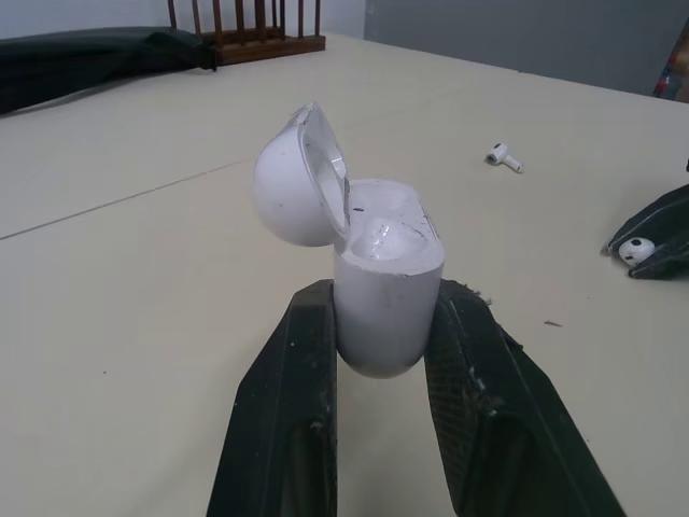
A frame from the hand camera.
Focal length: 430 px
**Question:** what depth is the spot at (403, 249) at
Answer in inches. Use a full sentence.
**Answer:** The distance between the lens and the spot at (403, 249) is 3.0 inches.

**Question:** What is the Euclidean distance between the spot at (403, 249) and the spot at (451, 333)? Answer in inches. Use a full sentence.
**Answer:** A string stretched from the spot at (403, 249) to the spot at (451, 333) would measure 0.7 inches.

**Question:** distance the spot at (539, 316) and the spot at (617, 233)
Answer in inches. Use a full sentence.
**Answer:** The vector from the spot at (539, 316) to the spot at (617, 233) has a length of 3.0 inches.

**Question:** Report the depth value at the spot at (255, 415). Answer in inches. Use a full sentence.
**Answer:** The distance between the lens and the spot at (255, 415) is 2.4 inches.

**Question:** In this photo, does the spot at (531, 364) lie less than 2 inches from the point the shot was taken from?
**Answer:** no

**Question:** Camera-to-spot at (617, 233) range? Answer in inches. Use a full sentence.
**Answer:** The image puts the spot at (617, 233) at a depth of 8.2 inches.

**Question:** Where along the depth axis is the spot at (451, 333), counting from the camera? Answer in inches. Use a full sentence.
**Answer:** Along the camera's viewing axis, the spot at (451, 333) is 2.8 inches out.

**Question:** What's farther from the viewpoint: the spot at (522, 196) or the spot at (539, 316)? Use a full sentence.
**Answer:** For the spot at (522, 196) versus the spot at (539, 316), the deeper object is the spot at (522, 196).

